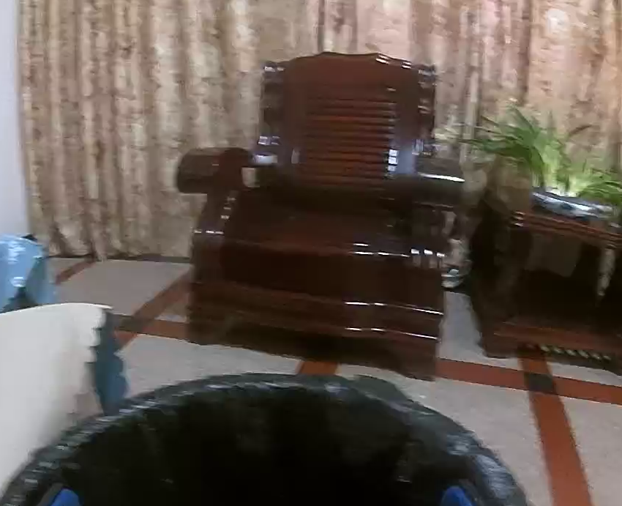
Q: Say whether the dark wooden armchair at pixel (326, 225) is located less than 3 feet from the camera that shot this. Return a boolean.
A: False
Q: How far does the camera sit from the black-lined trash bin at pixel (85, 437), in feet? Roughly is fine. Just the number.
A: 1
Q: Say whether the green plant at pixel (575, 166) sits closer to the lens than the floor-length beige curtain at pixel (407, 42) does. Return a boolean.
A: True
Q: What's the camera's distance to point (505, 110), in feet? Roughly is fine. Just the number.
A: 5
Q: From the camera, how far is point (93, 204), in feet? Roughly is fine. Just the number.
A: 8
Q: Point (193, 57) vs point (540, 103), which is nearer the lens?
A: point (540, 103)
Q: How far from the camera would you say point (33, 55) is, in feet? Roughly is fine. Just the number.
A: 7
Q: Taking depth into account, what's the distance between the green plant at pixel (575, 166) and the black-lined trash bin at pixel (85, 437), in feet? Roughly is fine. Just the number.
A: 5
